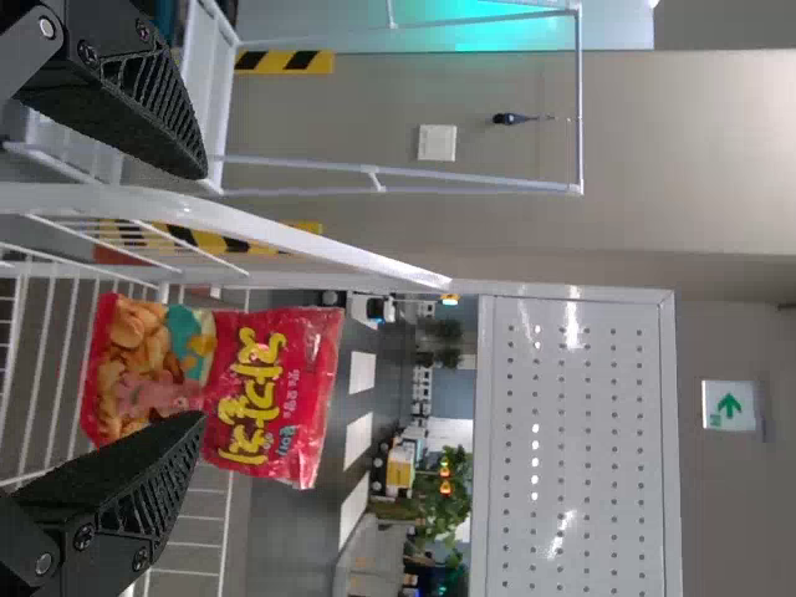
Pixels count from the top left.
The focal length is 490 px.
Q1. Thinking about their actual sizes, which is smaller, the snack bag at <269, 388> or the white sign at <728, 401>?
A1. snack bag

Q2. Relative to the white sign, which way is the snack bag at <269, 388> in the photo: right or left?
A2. left

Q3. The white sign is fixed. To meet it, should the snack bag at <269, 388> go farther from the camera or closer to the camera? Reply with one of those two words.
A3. farther

